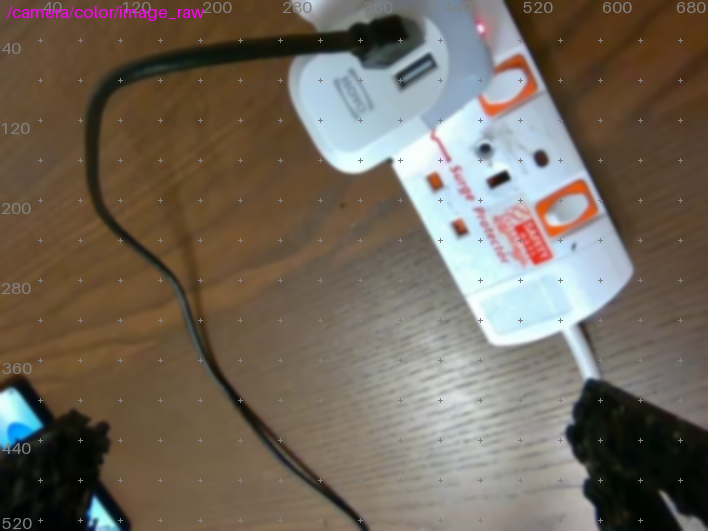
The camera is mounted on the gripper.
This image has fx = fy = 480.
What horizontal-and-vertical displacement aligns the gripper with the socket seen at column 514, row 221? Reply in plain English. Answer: To face the socket seen at column 514, row 221 head-on, the hand should translate 8.1 cm to the right and 0.5 cm up.
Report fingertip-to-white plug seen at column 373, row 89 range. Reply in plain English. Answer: Right now, the white plug seen at column 373, row 89 is 12.0 cm from the gripper tips.
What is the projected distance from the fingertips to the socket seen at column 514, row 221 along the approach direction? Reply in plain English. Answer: Projected onto the approach axis, the distance from the fingertips to the socket seen at column 514, row 221 comes to 11.5 cm.
